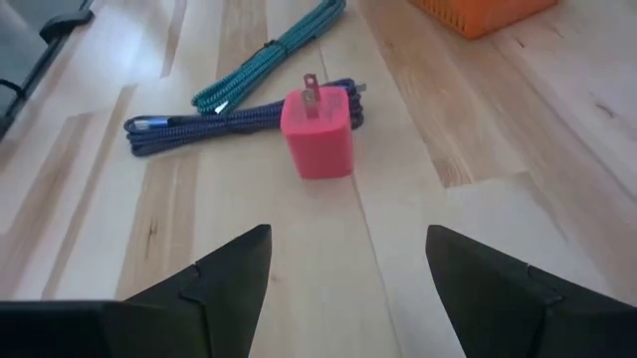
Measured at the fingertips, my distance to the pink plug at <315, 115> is 2.9 in.
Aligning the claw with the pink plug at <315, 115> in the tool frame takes 0.5 in to the left and 1.2 in up.
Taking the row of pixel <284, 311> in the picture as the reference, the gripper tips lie above it.
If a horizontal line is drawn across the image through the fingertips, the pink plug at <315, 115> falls above it.
